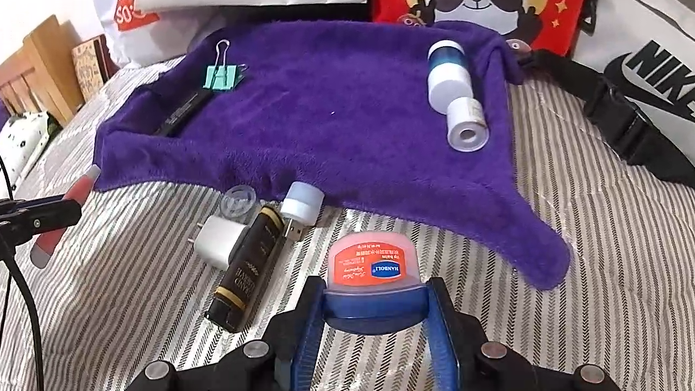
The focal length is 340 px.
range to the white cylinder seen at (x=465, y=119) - 22 cm
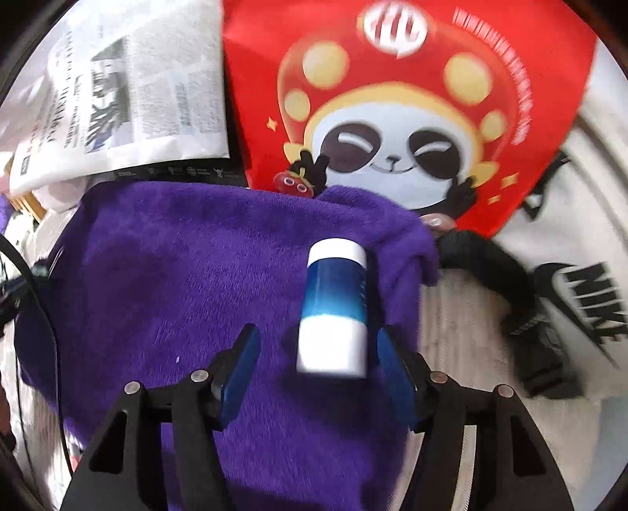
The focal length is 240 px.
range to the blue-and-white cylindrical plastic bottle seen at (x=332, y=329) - 11 cm
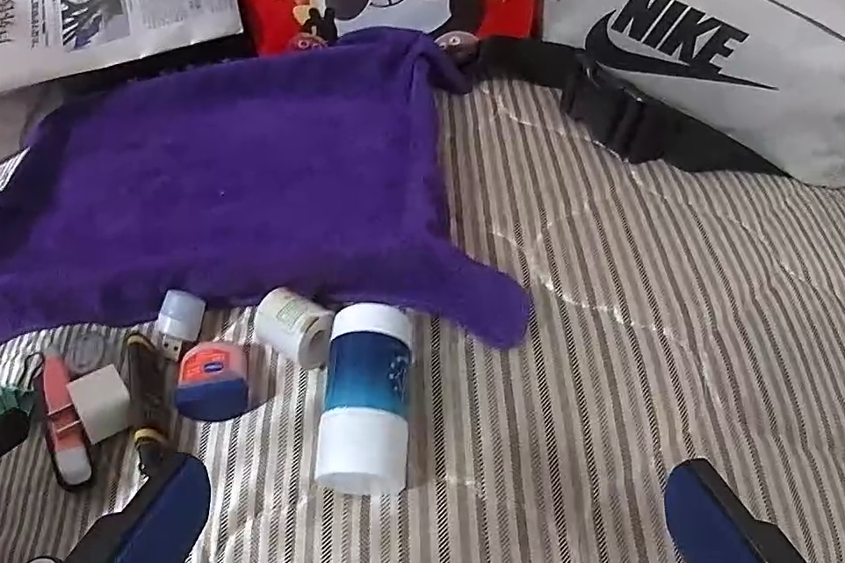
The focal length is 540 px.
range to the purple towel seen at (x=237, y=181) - 33 cm
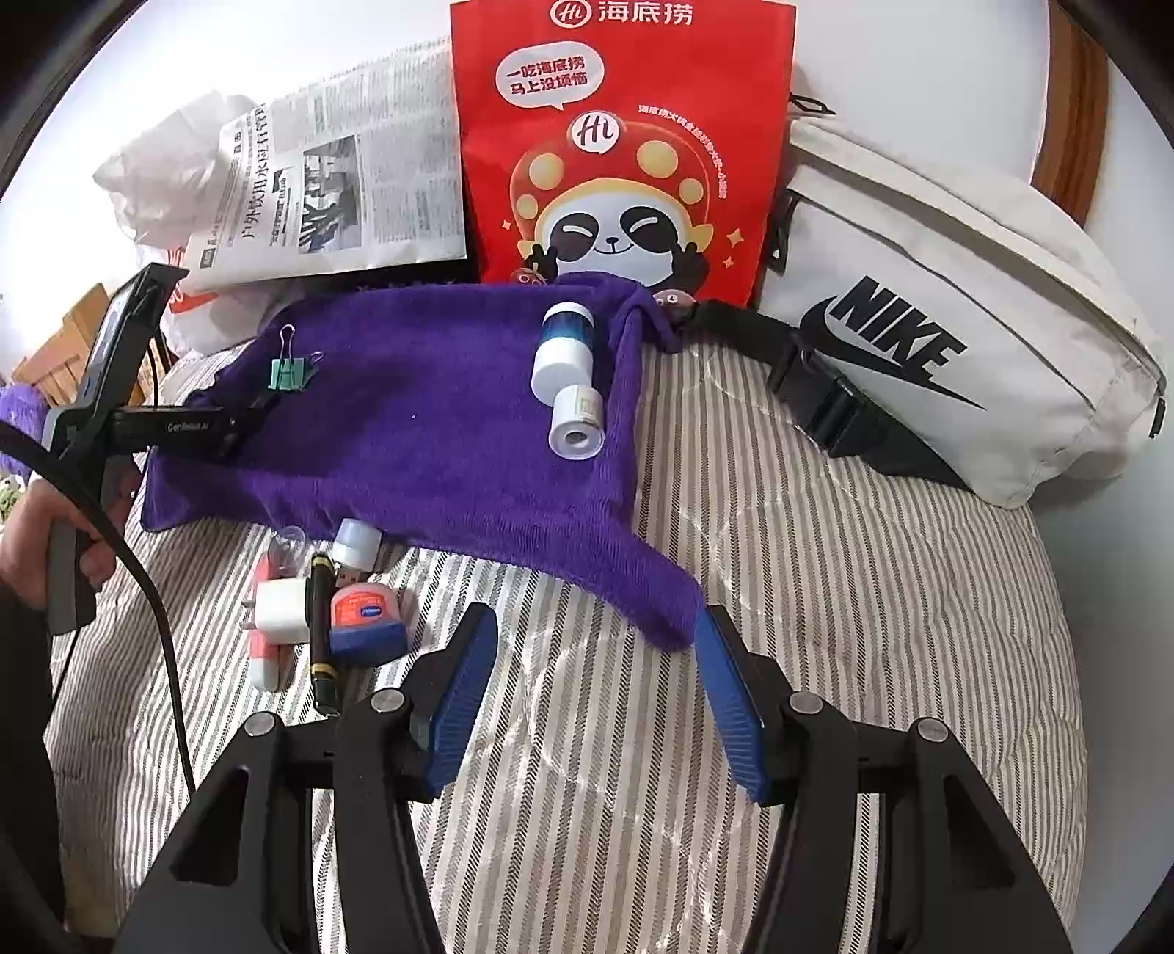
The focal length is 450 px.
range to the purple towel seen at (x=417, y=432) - 26 cm
